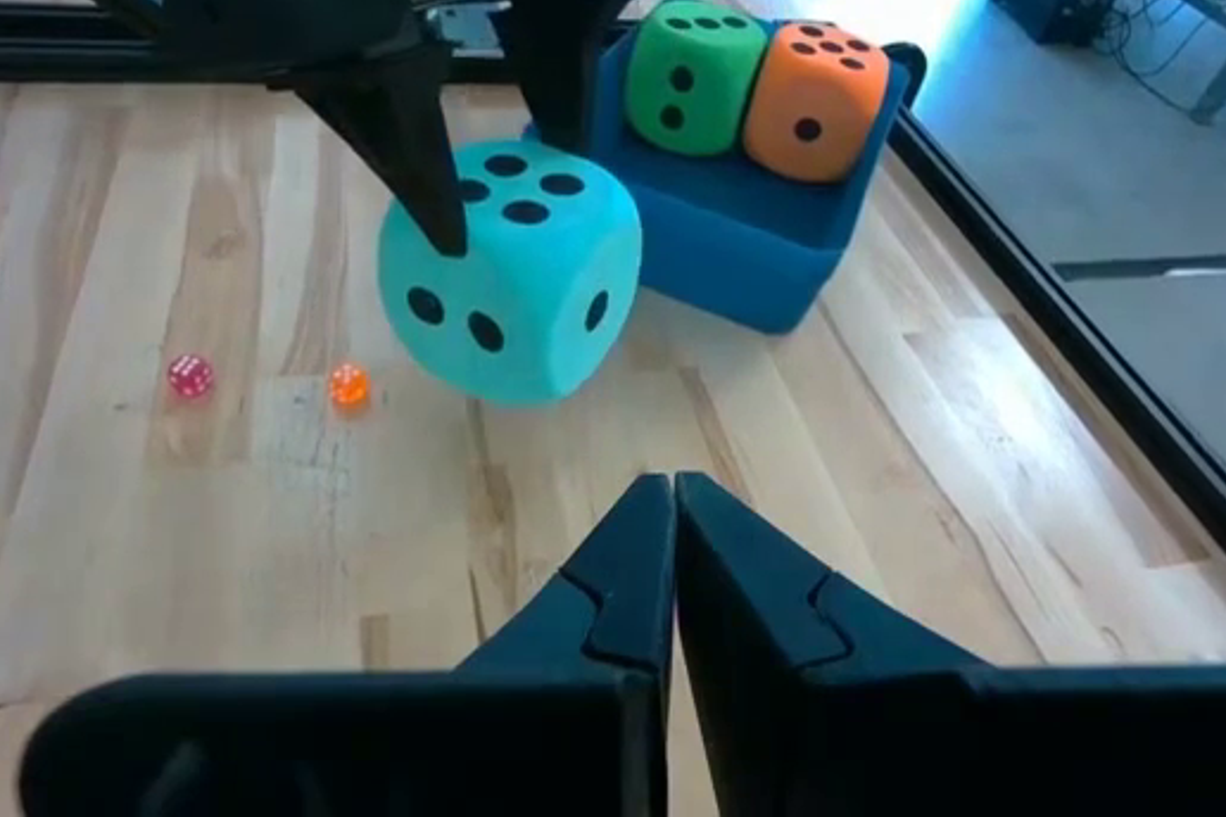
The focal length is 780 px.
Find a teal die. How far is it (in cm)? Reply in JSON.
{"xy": [512, 271], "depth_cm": 26.8}
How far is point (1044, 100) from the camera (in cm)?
282.5
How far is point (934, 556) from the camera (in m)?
0.351
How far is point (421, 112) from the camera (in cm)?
23.3
